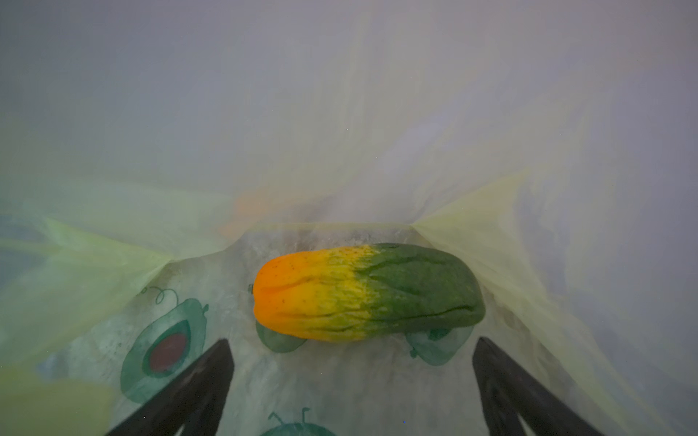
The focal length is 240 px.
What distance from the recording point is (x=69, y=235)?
174 millimetres

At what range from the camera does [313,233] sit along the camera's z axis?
0.178m

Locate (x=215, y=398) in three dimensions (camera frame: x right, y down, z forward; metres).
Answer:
(-0.047, 0.060, 0.084)

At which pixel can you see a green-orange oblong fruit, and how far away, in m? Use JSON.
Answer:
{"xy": [366, 291], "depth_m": 0.121}

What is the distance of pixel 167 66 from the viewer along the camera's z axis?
0.252m

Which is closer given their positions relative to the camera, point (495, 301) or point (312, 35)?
point (495, 301)

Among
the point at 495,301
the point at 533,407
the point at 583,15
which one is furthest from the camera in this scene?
the point at 583,15

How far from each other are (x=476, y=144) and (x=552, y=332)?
0.143 m

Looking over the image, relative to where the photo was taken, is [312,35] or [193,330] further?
[312,35]

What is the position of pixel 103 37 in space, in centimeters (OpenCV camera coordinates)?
(-27.5, -18.1, 27.1)

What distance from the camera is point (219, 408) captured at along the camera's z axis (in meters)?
0.086

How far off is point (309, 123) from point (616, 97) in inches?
12.05

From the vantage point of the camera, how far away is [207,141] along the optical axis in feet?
0.696

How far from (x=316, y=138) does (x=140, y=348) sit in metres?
0.181

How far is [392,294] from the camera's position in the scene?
0.398 feet

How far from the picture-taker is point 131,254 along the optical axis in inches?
6.67

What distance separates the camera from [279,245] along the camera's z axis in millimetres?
174

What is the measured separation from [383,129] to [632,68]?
289mm
